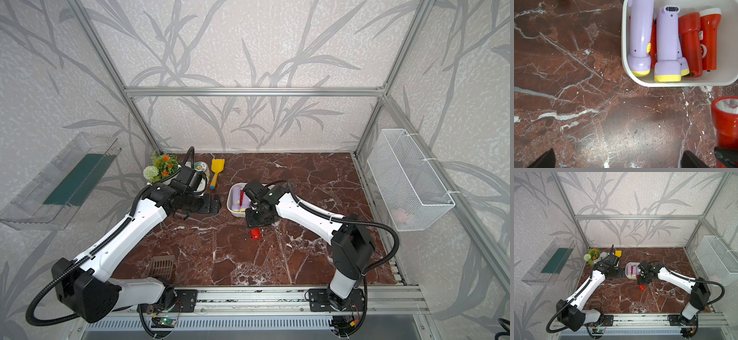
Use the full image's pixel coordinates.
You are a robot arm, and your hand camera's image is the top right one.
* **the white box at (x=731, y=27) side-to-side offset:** 9 in to the right
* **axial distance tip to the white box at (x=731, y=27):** 9 in
